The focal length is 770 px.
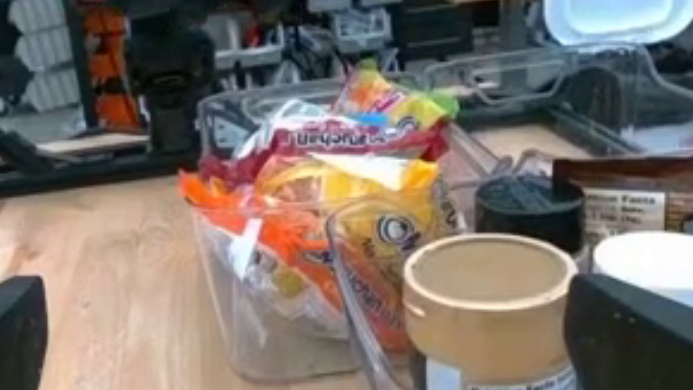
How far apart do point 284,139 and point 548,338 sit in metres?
0.222

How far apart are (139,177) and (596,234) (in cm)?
51.0

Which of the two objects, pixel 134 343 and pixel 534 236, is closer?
pixel 534 236

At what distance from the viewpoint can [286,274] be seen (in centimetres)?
39.0

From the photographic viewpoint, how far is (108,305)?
1.670 feet

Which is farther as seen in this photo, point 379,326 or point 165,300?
point 165,300

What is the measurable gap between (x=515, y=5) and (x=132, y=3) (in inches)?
88.07

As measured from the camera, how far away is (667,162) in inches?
13.44

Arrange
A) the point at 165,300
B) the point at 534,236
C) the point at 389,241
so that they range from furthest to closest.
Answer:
the point at 165,300
the point at 389,241
the point at 534,236

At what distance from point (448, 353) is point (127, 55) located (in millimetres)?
541

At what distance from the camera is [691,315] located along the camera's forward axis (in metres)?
0.095

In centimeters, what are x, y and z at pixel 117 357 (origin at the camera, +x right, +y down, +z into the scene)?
(-13.8, 9.8, 44.9)

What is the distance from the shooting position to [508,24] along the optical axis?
269.3cm

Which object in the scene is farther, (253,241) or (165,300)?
(165,300)

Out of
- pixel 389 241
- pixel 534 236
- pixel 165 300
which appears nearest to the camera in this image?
pixel 534 236

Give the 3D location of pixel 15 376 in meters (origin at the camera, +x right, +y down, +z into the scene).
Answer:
(-0.040, 0.022, 0.089)

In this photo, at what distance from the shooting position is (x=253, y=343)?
16.21 inches

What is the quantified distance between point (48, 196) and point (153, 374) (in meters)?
0.360

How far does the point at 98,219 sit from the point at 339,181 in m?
0.334

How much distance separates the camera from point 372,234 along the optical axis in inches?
15.23

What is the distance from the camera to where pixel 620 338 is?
98mm

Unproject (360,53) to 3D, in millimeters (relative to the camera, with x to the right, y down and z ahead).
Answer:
(35, -452, 2471)

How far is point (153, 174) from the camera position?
752 millimetres
